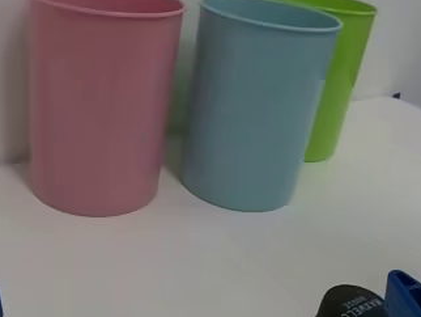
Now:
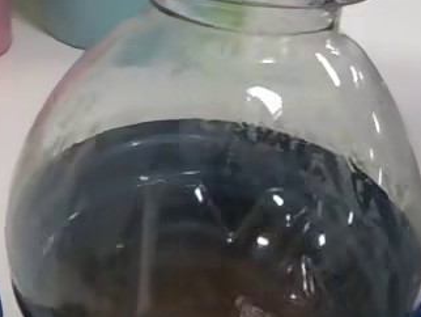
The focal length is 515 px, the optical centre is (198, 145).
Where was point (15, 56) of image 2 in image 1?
[160, 204]
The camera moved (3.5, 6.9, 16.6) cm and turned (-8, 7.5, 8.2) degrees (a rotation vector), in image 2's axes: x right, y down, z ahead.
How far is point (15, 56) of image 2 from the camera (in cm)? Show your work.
Match in image 1: (160, 204)
Lens distortion: small
Without the rotation = (160, 204) rotated by (8, -7.5, -8.2) degrees = (96, 142)
Parallax in y = 142 - 56 = 86 px
Pixels from centre = 142 - 145 = -3 px
Depth = (focal length * move down - pixels from centre * move ahead) / parallax = (515 * 6.9 - (-3) * 16.6) / 86 = (3553.5 - (-49.8)) / 86 = 3603.3 / 86 = 41.9 cm
